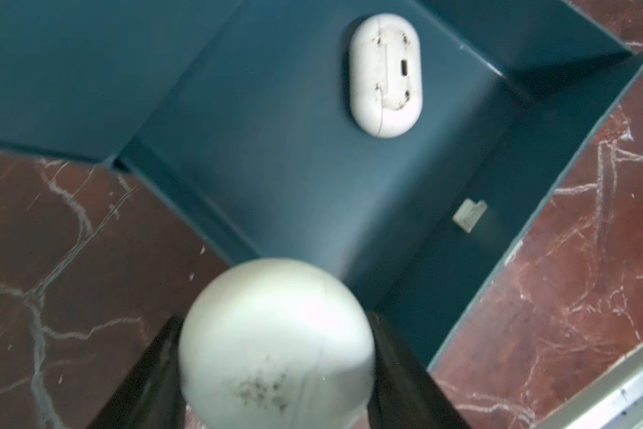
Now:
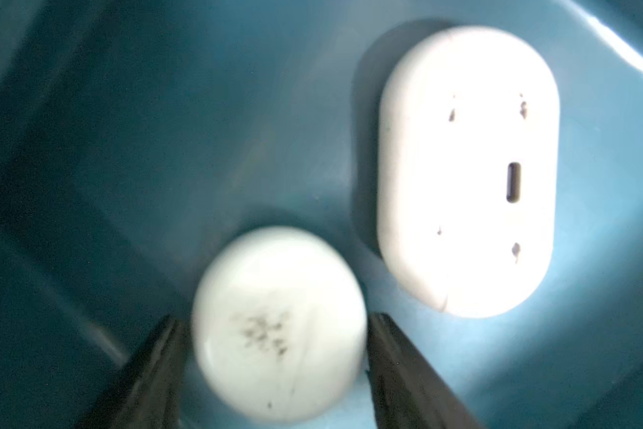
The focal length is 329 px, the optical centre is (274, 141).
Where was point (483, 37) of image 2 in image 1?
[388, 14]
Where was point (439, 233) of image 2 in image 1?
[376, 88]
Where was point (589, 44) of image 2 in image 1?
[434, 31]
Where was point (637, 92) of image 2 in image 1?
[455, 50]
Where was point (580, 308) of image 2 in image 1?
[445, 147]
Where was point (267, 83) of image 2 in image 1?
[292, 44]
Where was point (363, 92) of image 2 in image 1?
[339, 49]
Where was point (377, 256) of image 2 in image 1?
[350, 128]
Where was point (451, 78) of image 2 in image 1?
[377, 28]
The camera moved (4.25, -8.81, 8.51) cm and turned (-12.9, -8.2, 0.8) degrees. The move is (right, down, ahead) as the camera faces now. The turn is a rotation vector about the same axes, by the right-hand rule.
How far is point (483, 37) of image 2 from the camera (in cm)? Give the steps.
Match in image 1: (388, 14)
Lens distortion: small, but non-square pixels can throw off triangulation
Depth by eye: about 7.6 cm
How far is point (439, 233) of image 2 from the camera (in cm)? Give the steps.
Match in image 1: (376, 88)
Lens distortion: small
Without the rotation = (376, 88) rotated by (12.9, 8.2, -0.8) degrees = (438, 0)
Parallax in y = 0 - 233 = -233 px
Pixels from centre = 0 - 141 = -141 px
Depth = (focal length * move down - pixels from centre * move ahead) / parallax = (329 * (-8.81) - (-141) * 8.51) / (-233) = (-2898.49 - (-1199.91)) / (-233) = -1698.58 / (-233) = 7.3 cm
